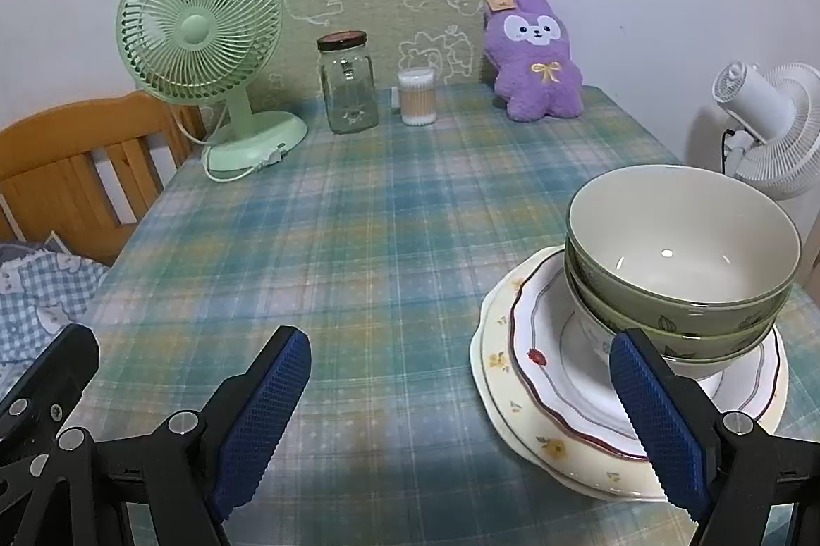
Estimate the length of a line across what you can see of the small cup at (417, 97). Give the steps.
Physical span ≈ 8.3 cm
Opposite edges: (416, 68), (418, 125)
Span in the image = √((418 - 416)² + (125 - 68)²) = 57 px
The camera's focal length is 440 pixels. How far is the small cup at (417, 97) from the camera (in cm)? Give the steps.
Distance = focal length × physical span / span in the image = 440 × 8.3 / 57 = 64.1 cm
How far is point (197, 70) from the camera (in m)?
0.427
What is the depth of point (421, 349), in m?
0.302
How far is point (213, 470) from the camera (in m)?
0.060
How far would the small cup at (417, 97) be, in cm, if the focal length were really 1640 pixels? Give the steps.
Distance = focal length × physical span / span in the image = 1640 × 8.3 / 57 = 238.8 cm
